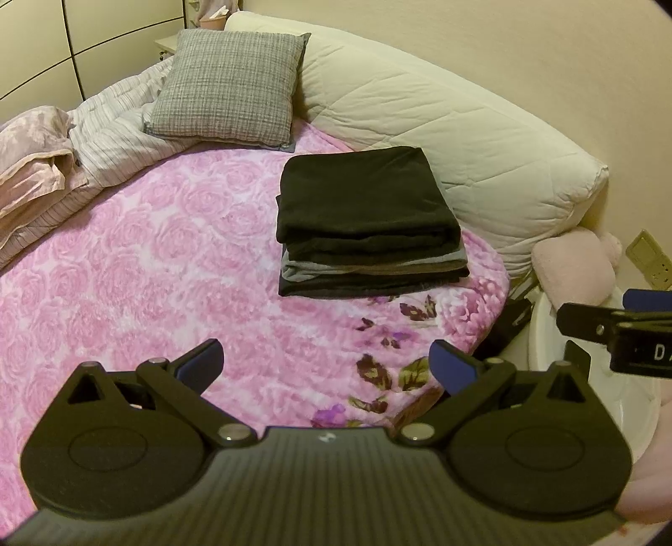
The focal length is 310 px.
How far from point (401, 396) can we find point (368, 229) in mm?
256

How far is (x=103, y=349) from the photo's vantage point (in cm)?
44.7

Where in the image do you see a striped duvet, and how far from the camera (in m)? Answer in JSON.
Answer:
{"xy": [122, 122], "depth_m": 0.675}

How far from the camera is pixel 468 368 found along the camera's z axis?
10.2cm

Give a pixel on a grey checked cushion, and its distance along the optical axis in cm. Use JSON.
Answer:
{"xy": [229, 84], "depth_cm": 69.1}

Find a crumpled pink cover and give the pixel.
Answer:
(30, 155)

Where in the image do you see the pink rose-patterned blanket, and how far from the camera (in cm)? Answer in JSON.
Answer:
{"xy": [147, 269], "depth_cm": 55.0}

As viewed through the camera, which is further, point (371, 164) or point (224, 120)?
point (224, 120)

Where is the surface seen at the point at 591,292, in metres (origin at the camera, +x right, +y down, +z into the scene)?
(0.556, 0.038, 0.491)

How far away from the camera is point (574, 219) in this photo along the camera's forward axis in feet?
1.753

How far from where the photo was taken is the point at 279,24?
863 millimetres

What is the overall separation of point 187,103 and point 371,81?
0.480 meters

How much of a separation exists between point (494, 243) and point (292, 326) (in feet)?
1.514

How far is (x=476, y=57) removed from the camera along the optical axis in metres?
0.589

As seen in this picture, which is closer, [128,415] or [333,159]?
[128,415]

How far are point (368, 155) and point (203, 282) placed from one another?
0.391 meters

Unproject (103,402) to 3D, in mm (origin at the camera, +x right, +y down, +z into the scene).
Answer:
(-60, 34, 62)

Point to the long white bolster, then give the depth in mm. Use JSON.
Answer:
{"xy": [454, 139], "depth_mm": 589}

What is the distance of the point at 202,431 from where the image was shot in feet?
0.203

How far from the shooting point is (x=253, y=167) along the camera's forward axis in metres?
0.751

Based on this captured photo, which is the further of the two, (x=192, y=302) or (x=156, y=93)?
(x=156, y=93)

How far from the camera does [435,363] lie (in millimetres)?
134
